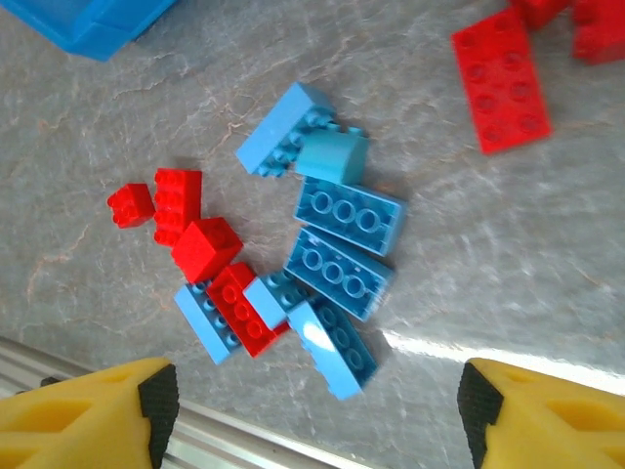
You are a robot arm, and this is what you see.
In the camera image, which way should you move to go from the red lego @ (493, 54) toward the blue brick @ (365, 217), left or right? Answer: left
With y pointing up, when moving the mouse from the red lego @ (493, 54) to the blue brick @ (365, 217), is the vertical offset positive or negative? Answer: negative
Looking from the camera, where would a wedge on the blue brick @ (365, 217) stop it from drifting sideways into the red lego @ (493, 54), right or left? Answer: right
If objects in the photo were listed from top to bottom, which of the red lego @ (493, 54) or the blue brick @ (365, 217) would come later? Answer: the blue brick
